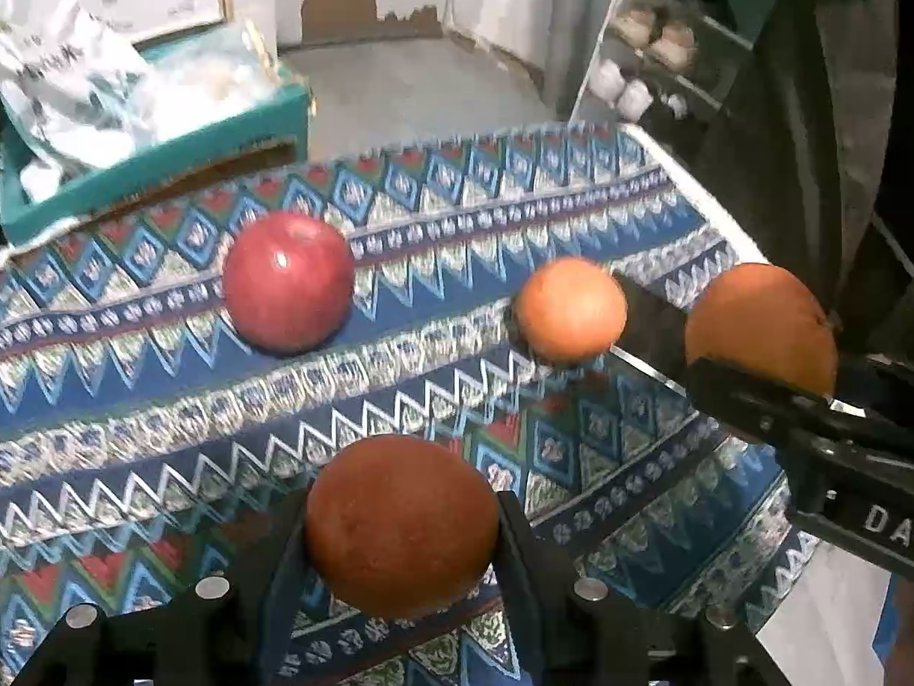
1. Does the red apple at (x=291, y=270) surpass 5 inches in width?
nope
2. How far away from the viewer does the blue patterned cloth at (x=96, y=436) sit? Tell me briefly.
Maybe 7.6 inches.
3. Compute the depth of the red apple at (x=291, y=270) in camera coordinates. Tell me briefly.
About 8.0 inches from the camera.
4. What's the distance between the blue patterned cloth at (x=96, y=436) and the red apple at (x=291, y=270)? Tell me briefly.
About 5.1 inches.
